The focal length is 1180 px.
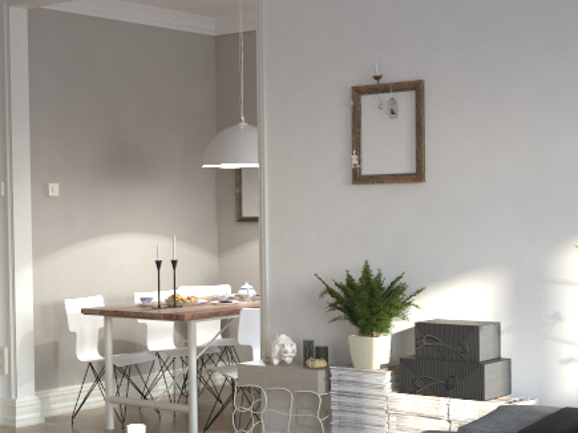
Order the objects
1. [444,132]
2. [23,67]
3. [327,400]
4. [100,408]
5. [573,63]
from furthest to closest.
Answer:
[100,408] → [23,67] → [327,400] → [444,132] → [573,63]

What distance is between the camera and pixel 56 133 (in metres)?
7.75

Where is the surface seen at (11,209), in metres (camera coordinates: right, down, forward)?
(-1.73, -0.05, 7.27)

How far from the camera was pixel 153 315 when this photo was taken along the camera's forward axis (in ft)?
22.1

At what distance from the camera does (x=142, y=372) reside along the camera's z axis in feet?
27.5

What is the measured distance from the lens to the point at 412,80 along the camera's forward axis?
5505 millimetres

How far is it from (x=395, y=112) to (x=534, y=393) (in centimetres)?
144

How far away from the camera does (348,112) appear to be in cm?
572

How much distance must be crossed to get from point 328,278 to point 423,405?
0.91m

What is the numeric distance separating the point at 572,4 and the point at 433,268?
131 centimetres

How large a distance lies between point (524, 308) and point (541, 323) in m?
0.10

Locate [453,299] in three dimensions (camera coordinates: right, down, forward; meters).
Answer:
(0.75, 0.38, 5.38)

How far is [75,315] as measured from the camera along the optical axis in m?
7.44

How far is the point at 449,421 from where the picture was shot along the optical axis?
5138 millimetres

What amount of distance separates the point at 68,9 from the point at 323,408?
3.47 meters

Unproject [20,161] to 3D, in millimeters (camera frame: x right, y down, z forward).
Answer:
(-1678, -345, 7310)

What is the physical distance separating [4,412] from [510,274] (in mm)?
3580

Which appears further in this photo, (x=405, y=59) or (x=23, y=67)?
(x=23, y=67)

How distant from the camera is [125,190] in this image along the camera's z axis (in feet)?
27.1

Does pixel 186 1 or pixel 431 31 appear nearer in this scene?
pixel 431 31

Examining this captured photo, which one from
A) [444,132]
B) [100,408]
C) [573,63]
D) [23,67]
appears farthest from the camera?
[100,408]

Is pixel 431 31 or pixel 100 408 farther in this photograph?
pixel 100 408

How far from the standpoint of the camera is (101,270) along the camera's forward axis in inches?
317
